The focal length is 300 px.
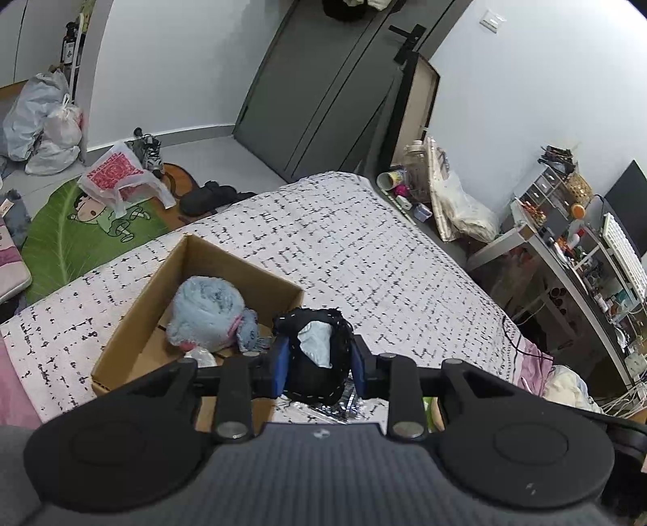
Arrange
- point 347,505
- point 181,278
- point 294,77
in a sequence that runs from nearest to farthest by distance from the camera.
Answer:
point 347,505 → point 181,278 → point 294,77

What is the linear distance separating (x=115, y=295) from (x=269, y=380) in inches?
12.09

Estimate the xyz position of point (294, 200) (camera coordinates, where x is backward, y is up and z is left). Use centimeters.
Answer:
(-58.8, 13.8, 5.0)

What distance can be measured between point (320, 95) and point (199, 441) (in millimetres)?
1468

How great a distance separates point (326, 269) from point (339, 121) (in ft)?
3.31

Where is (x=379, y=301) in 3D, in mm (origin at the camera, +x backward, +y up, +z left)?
(-520, -54, -103)

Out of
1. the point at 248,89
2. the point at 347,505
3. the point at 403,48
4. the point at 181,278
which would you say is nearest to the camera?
the point at 347,505

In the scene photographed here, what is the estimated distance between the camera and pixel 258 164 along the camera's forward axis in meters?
1.52

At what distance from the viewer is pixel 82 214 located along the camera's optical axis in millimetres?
793

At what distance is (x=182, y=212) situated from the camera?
1.02m

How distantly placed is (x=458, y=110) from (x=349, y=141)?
1.688 feet

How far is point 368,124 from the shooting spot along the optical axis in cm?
119.9

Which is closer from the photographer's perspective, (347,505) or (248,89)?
(347,505)

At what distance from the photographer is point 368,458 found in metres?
0.05

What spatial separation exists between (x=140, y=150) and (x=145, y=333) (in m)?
1.07

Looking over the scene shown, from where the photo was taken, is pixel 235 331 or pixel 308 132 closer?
pixel 235 331

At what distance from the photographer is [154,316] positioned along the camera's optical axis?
0.967 feet

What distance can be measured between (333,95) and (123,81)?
92.1 centimetres

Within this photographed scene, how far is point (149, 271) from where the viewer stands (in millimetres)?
349

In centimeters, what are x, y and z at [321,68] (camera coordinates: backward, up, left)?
(-117.9, 93.5, -0.7)

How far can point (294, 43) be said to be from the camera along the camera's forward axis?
1176mm

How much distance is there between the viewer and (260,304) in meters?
0.36

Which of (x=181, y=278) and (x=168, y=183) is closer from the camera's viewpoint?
(x=181, y=278)
